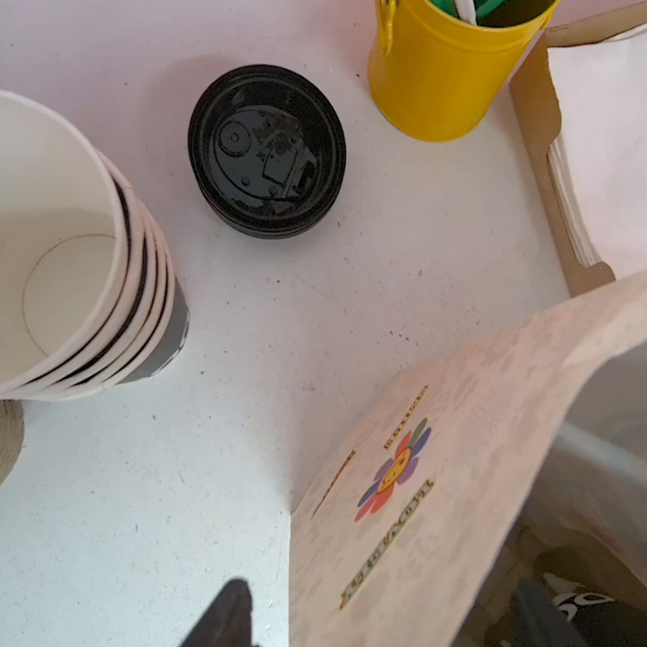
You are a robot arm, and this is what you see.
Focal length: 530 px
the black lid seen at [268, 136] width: 91 mm
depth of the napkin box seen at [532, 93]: 367 mm
